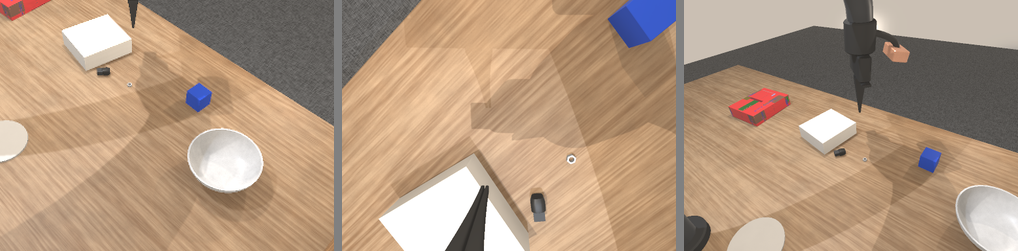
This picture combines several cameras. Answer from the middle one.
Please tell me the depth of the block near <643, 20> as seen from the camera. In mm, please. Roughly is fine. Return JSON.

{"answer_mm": 184}

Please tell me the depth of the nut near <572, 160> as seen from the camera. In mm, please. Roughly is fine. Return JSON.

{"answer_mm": 248}

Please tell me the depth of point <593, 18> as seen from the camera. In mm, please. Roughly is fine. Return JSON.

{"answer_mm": 220}

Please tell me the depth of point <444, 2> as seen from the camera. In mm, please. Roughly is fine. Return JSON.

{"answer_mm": 222}

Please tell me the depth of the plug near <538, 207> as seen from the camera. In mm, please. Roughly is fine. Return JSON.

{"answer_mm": 246}

